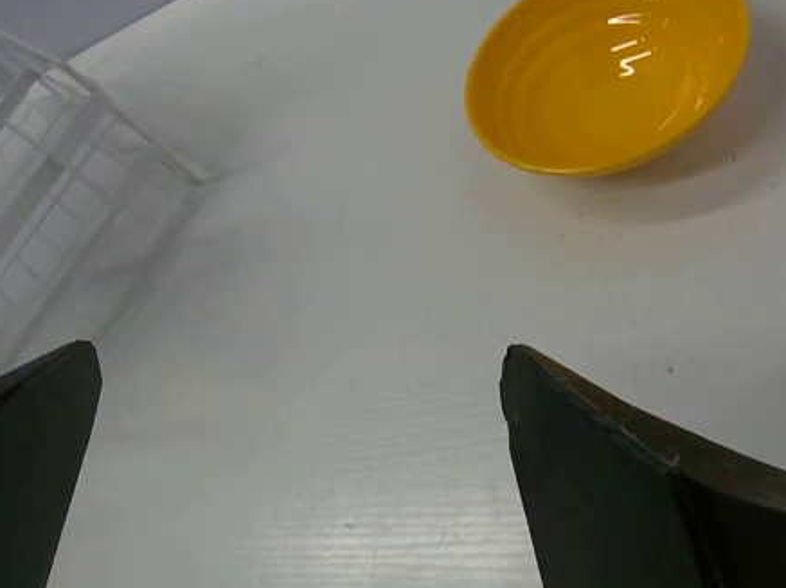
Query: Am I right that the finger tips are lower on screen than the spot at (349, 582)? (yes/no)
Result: no
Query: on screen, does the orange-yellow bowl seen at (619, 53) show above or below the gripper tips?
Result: above
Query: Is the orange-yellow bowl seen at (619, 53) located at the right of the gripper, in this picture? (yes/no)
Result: yes
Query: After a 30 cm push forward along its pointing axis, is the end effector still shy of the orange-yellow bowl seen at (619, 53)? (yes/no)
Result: no
